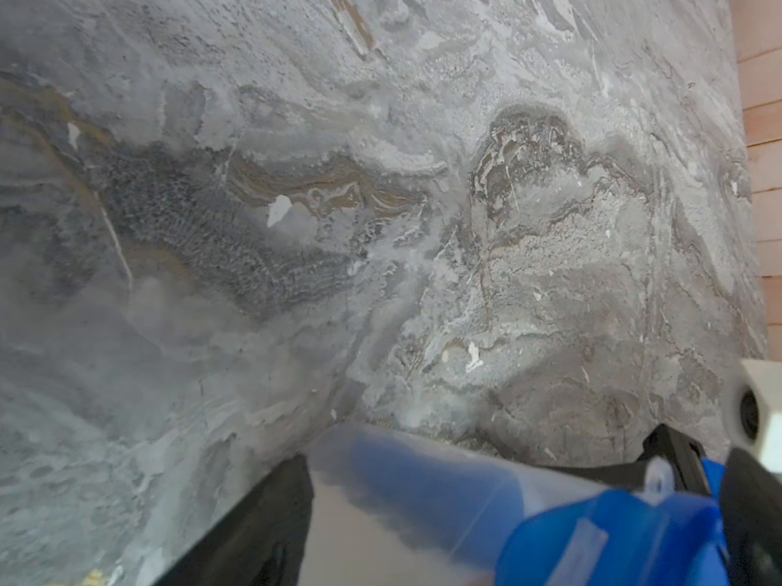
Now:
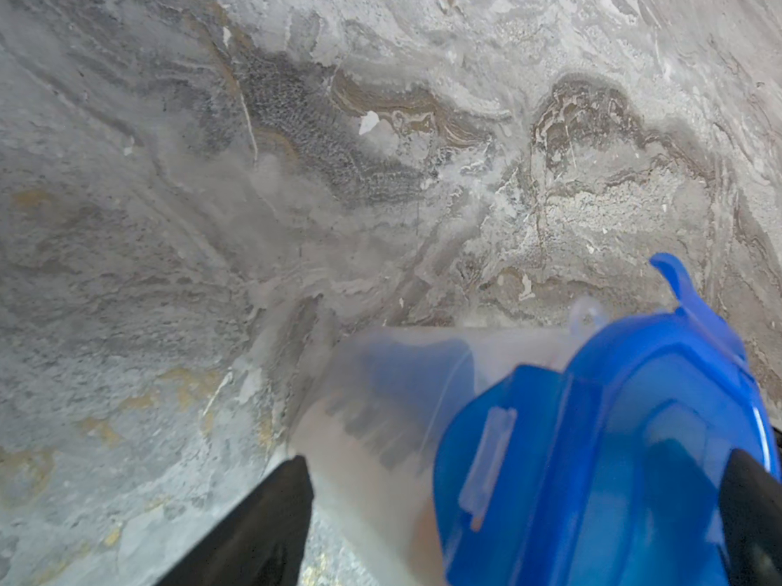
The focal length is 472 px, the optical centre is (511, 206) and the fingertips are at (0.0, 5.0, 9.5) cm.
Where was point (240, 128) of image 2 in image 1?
[106, 253]
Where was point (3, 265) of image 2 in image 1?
out of view
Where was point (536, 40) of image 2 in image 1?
[470, 75]
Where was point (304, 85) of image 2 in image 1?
[190, 180]
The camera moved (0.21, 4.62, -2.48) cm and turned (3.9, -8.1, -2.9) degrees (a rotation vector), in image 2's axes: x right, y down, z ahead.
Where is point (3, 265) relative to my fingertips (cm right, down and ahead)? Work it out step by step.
In image 1: out of view, so can't triangulate
Estimated depth ≈ 13.8 cm
Right of the camera = (x - centre x) × depth / focal length = (3 - 511) × 13.8 / 472 = -14.9 cm
Down from the camera = (y - centre y) × depth / focal length = (265 - 206) × 13.8 / 472 = 1.7 cm
Offset = (right, down, depth) - fingertips = (-14.9, 1.7, 13.8) - (0.0, 5.0, 9.5) = (-14.9, -3.3, 4.3) cm
Is that point where the fingertips would close? no
